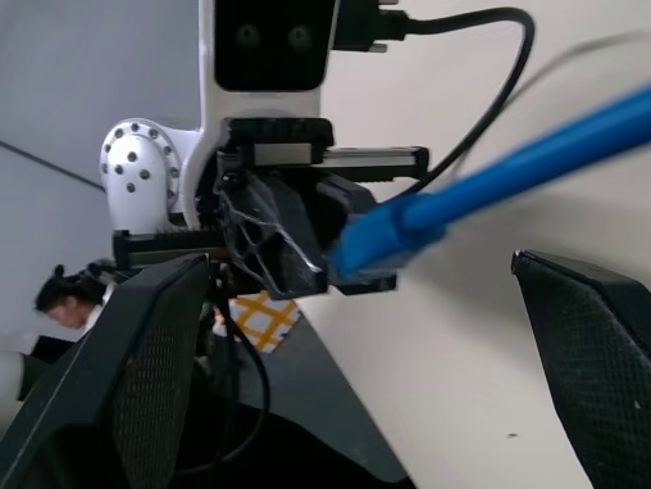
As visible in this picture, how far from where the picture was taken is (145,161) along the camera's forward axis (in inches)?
10.01

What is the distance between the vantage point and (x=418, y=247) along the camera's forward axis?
0.301 feet

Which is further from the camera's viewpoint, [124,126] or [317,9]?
[124,126]

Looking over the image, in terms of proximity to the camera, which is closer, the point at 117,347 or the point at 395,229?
the point at 117,347

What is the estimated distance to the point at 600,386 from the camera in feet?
0.24

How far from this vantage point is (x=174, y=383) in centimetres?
8.0

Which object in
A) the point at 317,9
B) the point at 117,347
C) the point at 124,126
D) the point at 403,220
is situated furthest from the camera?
the point at 124,126

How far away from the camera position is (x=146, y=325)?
0.07 m

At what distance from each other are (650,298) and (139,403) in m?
0.07

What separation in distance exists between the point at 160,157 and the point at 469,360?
0.585ft

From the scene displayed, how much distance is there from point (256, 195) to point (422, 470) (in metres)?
0.15

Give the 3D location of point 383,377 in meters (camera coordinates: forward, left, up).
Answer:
(0.275, -0.031, -0.071)

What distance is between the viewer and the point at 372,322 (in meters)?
0.30

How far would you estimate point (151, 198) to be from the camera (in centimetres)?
25.9

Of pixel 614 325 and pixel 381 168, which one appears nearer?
pixel 614 325

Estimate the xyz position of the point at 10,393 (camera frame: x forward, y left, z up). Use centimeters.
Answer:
(28.9, 18.2, -8.6)

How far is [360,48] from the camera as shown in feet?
0.66

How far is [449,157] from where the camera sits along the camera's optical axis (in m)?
0.29

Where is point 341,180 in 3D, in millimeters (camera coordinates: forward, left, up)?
(160, -5, 20)

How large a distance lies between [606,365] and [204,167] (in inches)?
6.00

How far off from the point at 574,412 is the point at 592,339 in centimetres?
1.4

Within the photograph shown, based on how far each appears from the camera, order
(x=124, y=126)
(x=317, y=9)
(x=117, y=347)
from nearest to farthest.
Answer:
(x=117, y=347) < (x=317, y=9) < (x=124, y=126)

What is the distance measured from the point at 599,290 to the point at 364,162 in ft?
0.43
